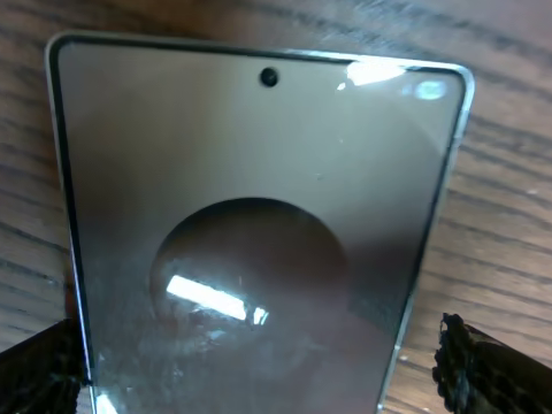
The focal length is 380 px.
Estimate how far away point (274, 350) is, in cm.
10.7
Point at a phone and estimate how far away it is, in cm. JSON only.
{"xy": [257, 161], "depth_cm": 8.6}
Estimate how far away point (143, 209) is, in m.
0.087
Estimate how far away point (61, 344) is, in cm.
8.5
